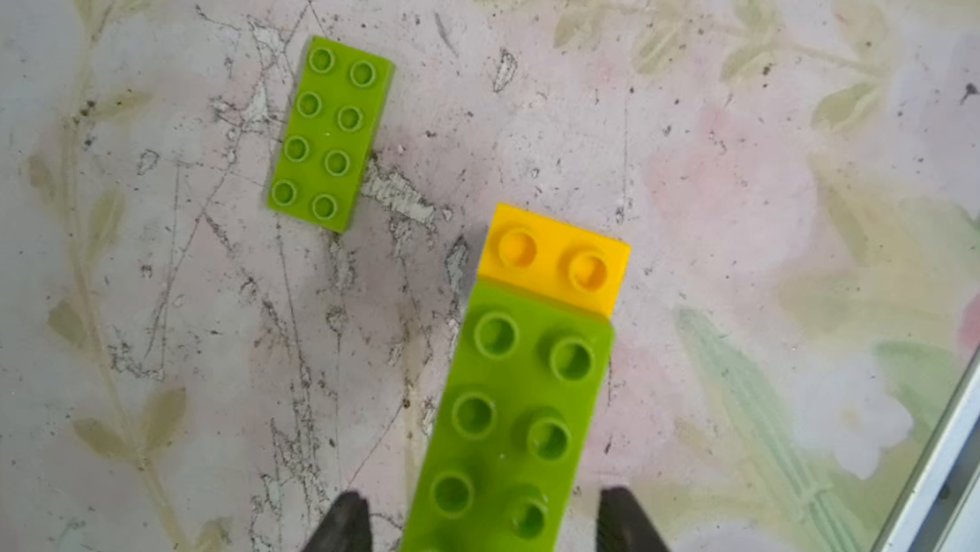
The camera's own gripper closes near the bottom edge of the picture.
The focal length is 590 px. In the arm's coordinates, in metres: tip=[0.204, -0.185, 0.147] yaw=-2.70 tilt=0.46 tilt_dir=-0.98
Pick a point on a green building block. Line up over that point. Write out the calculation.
Green building block: pixel (527, 367)
Where the gripper would land: (492, 465)
Offset right in the picture: about 0.006 m
Offset up in the picture: about 0.018 m
Picture right, in the arm's axes = (cos(yaw), sin(yaw)) = (cos(-2.70), sin(-2.70)) = (-0.904, -0.427)
Picture up, in the arm's axes = (-sin(yaw), cos(yaw)) = (0.427, -0.904)
Move = offset right * picture right + offset up * picture up = 0.006 * (-0.904, -0.427) + 0.018 * (0.427, -0.904) = (0.002, -0.019) m
Goal = tip + move = (0.204, -0.185) + (0.002, -0.019) = (0.206, -0.204) m
Length of the move = sqrt(0.002^2 + (-0.019)^2) = 0.019 m
Lined up already (within 0.02 m)? 0.019 < 0.02, so yes
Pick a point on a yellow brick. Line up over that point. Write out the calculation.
Yellow brick: pixel (545, 257)
Where the gripper would land: (492, 465)
Offset right in the picture: about 0.010 m
Offset up in the picture: about 0.036 m
Picture right, in the arm's axes = (cos(yaw), sin(yaw)) = (cos(-2.70), sin(-2.70)) = (-0.904, -0.427)
Picture up, in the arm's axes = (-sin(yaw), cos(yaw)) = (0.427, -0.904)
Move = offset right * picture right + offset up * picture up = 0.010 * (-0.904, -0.427) + 0.036 * (0.427, -0.904) = (0.006, -0.037) m
Goal = tip + move = (0.204, -0.185) + (0.006, -0.037) = (0.210, -0.222) m
Length of the move = sqrt(0.006^2 + (-0.037)^2) = 0.037 m
Lined up already (within 0.02 m)? 0.037 >= 0.02, so no
